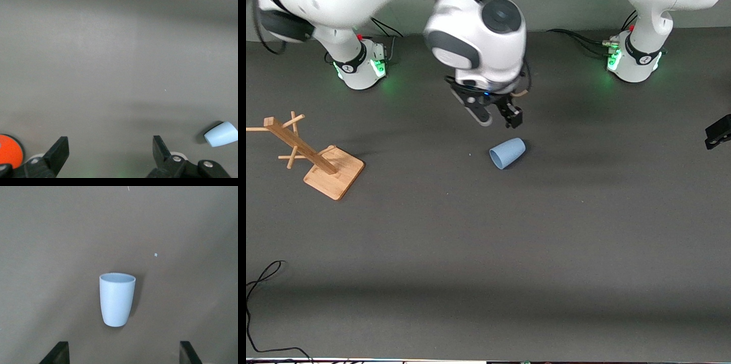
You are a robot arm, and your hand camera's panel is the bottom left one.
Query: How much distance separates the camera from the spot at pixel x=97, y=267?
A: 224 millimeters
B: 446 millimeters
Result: B
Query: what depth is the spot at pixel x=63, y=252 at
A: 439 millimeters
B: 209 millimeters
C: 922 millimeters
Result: A
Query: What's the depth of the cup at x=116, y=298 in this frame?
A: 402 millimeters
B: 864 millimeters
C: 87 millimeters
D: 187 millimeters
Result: A
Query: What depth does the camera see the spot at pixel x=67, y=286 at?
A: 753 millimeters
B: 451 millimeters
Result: B
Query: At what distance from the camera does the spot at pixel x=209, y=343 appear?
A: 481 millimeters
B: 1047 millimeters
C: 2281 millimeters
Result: A
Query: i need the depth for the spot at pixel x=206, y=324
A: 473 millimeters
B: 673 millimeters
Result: A
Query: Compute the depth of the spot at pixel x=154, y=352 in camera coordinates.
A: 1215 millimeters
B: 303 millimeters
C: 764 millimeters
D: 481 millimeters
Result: D
